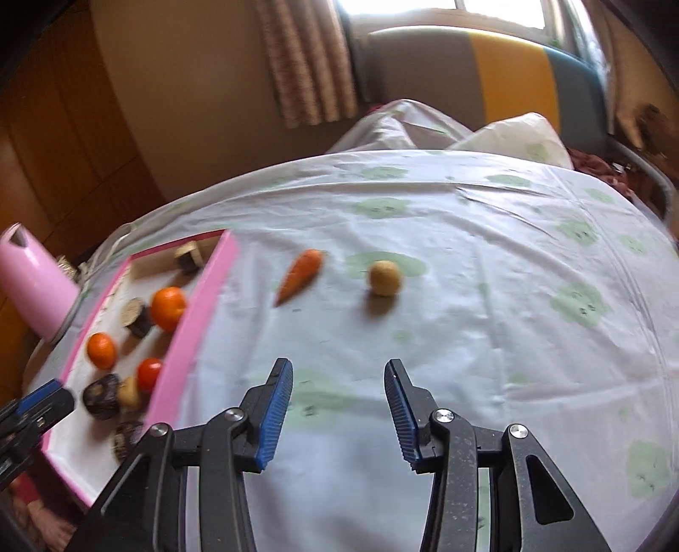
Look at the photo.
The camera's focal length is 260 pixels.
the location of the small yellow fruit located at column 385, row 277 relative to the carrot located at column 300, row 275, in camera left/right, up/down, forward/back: 6 cm right, 0 cm down and 3 cm back
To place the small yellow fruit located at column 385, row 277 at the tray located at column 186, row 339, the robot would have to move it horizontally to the left in the image.
